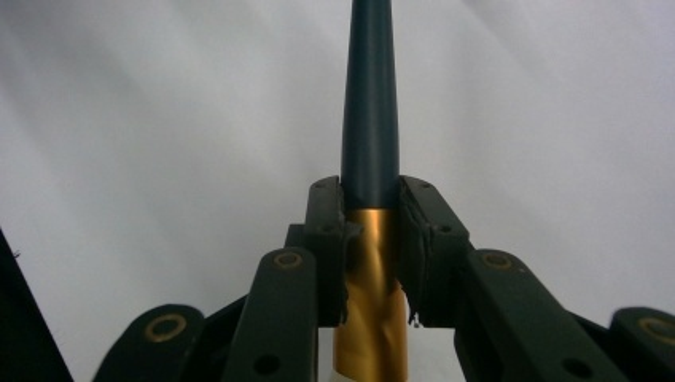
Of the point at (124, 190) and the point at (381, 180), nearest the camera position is the point at (381, 180).
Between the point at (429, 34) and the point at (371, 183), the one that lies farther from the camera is the point at (429, 34).
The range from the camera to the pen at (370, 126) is 4 in.
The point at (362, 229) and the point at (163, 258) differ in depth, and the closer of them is the point at (362, 229).
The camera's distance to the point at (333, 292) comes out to 3 in.
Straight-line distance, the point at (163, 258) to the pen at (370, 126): 5 in.
